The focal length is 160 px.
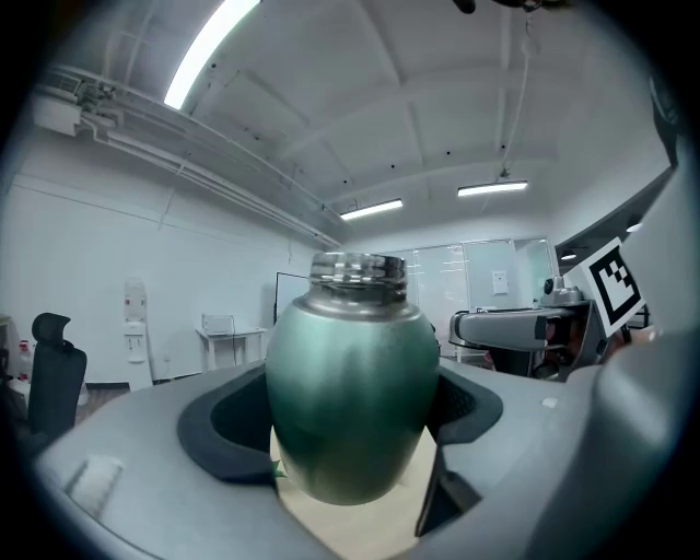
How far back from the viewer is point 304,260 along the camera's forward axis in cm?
384.2

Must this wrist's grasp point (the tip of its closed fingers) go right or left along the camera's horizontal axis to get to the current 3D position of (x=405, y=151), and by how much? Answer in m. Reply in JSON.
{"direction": "right", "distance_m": 0.972}

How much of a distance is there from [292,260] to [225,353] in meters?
2.21

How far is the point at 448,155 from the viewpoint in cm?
229.0

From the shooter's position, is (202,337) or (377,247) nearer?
(202,337)

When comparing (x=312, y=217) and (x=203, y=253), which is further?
(x=312, y=217)

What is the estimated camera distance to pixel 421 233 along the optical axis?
3493 millimetres

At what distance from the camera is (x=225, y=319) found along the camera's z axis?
166.2 cm

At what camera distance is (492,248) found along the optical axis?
8.938ft

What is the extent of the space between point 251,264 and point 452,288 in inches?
152.80

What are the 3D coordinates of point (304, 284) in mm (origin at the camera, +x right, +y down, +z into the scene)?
(-945, 115, 3429)

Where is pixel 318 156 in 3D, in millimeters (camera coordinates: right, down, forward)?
(-545, -2218, 2548)

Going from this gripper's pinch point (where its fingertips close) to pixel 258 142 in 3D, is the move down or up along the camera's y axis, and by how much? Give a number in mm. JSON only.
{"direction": "up", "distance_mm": 2303}

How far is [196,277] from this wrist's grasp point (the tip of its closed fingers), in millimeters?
2710

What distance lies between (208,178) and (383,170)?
2.95 metres

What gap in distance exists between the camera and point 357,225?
4313 mm

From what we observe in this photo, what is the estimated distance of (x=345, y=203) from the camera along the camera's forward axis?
383.8cm

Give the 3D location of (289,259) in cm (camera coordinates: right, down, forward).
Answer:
(-128.7, -42.7, 341.8)

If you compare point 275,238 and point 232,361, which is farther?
point 275,238

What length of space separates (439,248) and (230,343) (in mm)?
4283

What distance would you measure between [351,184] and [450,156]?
2.01m

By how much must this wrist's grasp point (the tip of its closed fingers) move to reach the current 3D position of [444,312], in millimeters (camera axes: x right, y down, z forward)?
(1963, 624, 2982)

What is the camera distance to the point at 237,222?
7.883 feet

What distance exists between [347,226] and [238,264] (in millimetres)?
2954

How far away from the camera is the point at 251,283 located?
259.1 centimetres
